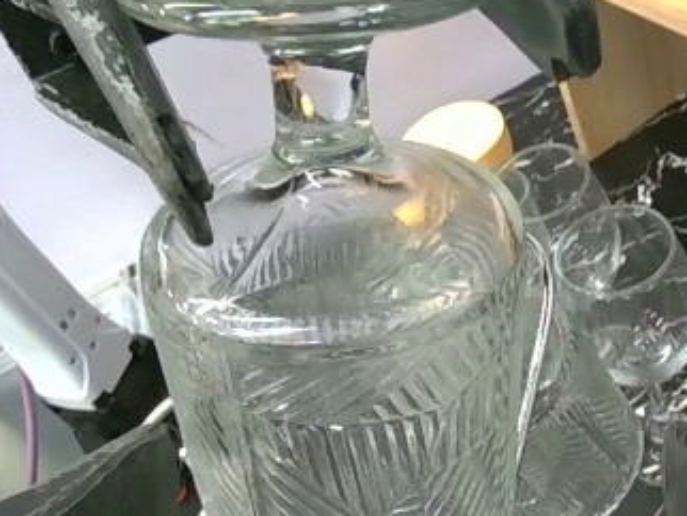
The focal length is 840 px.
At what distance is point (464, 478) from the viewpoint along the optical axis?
144mm

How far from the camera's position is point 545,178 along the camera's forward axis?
1.652 feet

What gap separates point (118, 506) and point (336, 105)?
0.069 m

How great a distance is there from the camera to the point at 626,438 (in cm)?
29.1

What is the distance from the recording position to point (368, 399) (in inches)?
5.11

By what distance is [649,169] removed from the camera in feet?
2.382

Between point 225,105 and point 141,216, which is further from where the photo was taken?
point 141,216

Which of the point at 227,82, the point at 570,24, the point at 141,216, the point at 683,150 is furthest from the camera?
the point at 141,216

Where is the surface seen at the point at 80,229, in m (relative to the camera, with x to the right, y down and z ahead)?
(-0.279, -0.029, 0.934)

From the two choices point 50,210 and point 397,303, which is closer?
point 397,303

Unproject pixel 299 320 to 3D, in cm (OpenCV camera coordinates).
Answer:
(-0.6, 1.0, 12.8)

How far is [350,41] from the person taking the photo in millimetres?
121

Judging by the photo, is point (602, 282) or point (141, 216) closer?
point (602, 282)

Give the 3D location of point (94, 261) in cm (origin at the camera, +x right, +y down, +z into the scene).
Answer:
(-27.4, 0.6, 96.5)

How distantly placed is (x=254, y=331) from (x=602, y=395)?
186 mm

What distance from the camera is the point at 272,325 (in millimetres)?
129

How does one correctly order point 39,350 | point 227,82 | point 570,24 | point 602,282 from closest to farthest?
point 570,24
point 602,282
point 39,350
point 227,82

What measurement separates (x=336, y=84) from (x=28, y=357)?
1.651 ft

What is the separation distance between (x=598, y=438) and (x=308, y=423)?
0.587 feet

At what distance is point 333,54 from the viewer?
0.417 ft

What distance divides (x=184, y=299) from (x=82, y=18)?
43 millimetres

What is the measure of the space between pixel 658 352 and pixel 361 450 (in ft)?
1.115

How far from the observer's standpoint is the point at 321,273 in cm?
13.2
